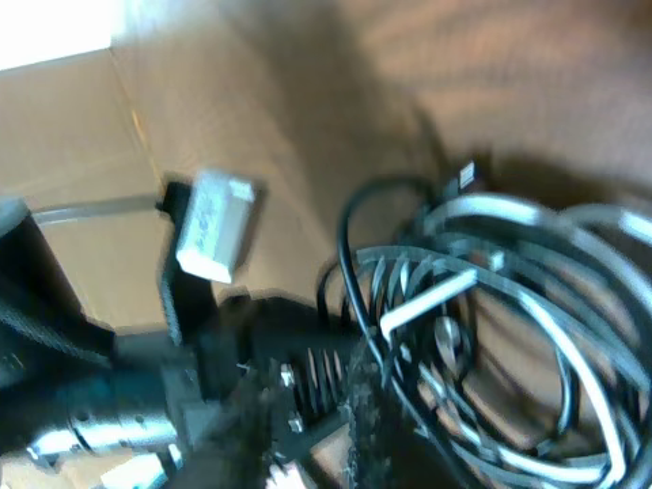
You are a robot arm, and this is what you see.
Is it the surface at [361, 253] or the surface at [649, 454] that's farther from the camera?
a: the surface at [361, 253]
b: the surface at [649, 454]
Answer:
a
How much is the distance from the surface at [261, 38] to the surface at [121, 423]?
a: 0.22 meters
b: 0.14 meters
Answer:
a
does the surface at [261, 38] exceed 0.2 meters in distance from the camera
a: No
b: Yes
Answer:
b
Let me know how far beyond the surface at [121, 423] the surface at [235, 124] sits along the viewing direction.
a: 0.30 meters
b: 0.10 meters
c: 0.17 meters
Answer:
c
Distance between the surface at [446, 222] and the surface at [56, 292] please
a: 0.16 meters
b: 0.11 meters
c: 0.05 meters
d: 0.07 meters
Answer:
a
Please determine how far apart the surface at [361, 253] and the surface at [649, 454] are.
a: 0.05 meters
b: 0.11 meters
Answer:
b
